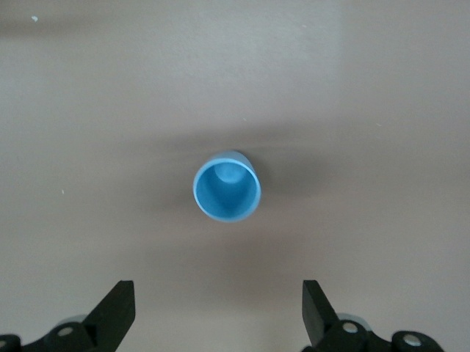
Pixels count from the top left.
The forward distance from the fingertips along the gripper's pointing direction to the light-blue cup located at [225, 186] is 0.276 metres.
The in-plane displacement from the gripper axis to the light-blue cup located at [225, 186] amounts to 0.008 metres to the left and 0.027 metres up.
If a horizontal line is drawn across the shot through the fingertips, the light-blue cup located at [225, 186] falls above it.
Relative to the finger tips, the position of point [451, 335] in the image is lower.
